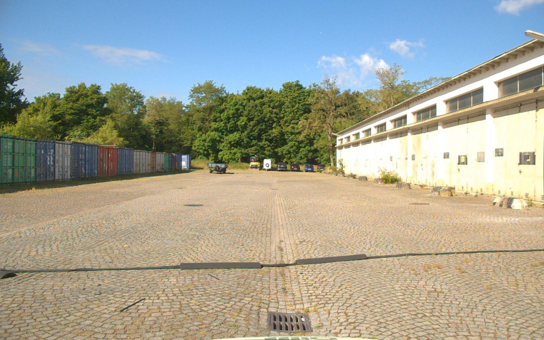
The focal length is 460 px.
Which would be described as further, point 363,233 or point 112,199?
point 112,199

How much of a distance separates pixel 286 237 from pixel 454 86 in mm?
18056

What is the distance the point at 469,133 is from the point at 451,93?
9.73ft

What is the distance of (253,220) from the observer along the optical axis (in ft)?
40.0

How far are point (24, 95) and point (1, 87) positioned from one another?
3316 millimetres

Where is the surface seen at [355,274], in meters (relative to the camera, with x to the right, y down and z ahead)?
(1.11, 1.45, 6.46)

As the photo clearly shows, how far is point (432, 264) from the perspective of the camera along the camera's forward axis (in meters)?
6.84

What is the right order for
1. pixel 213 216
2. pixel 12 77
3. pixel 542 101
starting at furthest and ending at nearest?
pixel 12 77, pixel 542 101, pixel 213 216

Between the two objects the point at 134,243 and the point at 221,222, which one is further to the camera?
the point at 221,222

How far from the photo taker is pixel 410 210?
46.2 feet

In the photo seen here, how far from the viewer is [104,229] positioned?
1039 centimetres

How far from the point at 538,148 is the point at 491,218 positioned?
277 inches

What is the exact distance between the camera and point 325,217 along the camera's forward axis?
13029mm

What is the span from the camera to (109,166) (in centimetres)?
3971

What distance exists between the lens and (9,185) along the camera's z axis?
79.1 ft

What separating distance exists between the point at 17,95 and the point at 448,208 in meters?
56.2

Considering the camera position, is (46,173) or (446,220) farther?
(46,173)

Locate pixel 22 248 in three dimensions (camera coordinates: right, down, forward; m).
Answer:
(-4.57, 1.39, 8.24)

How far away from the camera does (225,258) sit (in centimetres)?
747

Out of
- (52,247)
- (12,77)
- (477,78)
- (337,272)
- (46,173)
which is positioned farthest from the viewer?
(12,77)

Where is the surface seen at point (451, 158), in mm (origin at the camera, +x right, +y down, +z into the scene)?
(9661, -465, 25298)

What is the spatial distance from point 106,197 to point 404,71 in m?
61.5

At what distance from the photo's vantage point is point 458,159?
24.3 meters
